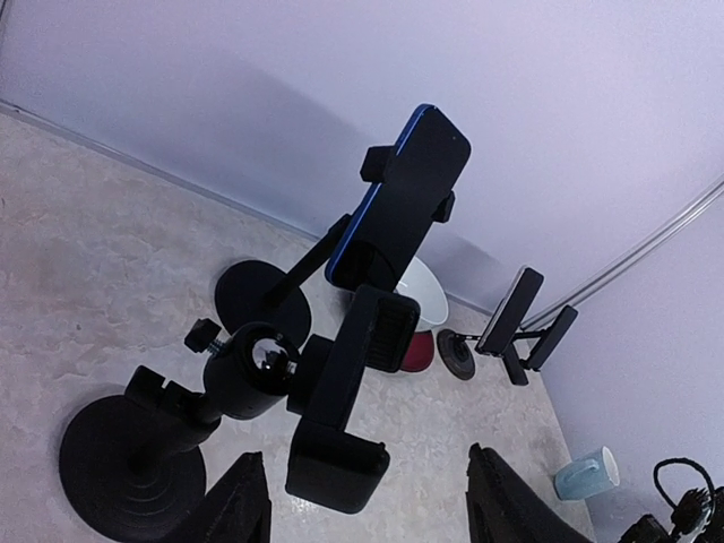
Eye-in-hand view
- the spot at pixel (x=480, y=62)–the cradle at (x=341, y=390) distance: 0.439 metres
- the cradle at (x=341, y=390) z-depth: 0.104 metres
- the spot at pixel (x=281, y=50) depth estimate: 0.365 metres
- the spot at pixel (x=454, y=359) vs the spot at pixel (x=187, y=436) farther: The spot at pixel (x=454, y=359)
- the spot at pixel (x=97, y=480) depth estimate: 0.199 metres
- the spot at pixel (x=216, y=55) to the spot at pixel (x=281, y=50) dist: 0.068 metres
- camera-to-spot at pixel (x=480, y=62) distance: 0.412 metres
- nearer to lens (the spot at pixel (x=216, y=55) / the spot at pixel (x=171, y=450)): The spot at pixel (x=171, y=450)
